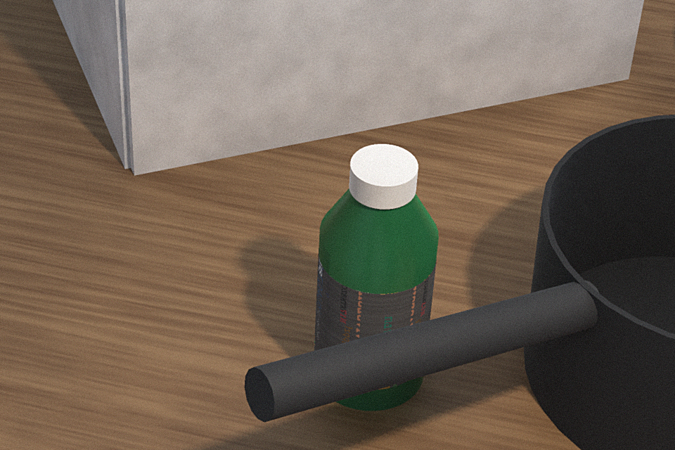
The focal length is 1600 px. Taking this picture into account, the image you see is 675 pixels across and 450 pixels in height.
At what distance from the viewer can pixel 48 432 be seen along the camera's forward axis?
2.467 ft

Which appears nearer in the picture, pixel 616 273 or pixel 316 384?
pixel 316 384

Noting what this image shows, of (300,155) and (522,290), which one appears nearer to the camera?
(522,290)

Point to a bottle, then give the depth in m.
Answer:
(375, 261), 0.711 m

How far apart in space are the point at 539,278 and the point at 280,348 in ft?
0.45

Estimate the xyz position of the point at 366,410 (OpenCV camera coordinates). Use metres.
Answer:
(0.014, 0.089, 0.770)

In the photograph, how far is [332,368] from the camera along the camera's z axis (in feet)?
2.06

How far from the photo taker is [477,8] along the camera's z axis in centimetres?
91.1

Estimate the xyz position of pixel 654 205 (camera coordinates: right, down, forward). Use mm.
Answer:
(165, -10, 836)

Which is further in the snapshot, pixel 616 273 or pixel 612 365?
pixel 616 273

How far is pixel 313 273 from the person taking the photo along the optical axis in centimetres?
84.4

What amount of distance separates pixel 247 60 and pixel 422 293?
8.17 inches

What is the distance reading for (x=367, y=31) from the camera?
2.932 feet

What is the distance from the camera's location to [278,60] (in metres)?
0.88

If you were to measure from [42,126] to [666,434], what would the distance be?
0.41 metres

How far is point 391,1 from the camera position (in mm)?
886

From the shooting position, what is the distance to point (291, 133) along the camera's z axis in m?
0.92

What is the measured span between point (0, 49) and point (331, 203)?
24.7cm
